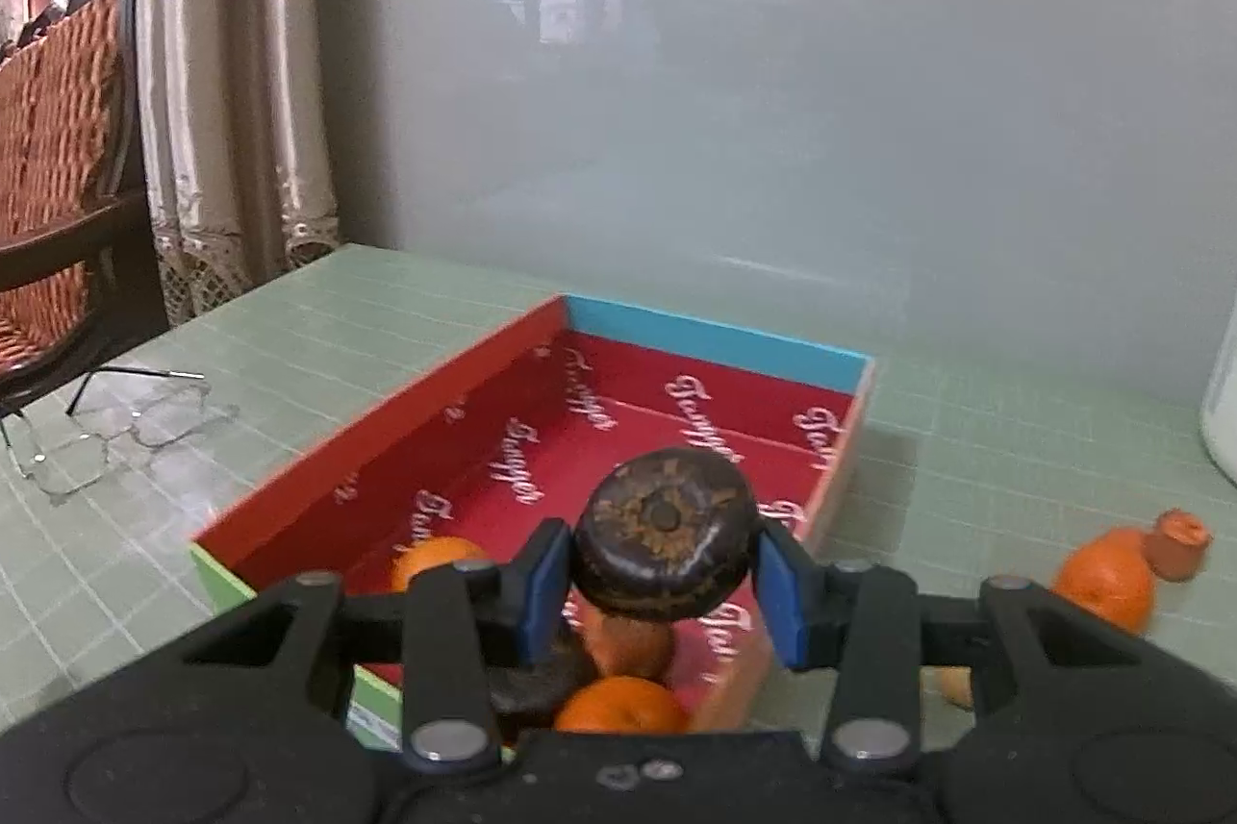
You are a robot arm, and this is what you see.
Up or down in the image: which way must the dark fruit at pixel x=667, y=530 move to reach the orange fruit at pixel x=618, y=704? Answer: Down
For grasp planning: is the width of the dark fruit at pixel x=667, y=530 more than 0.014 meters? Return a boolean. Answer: True
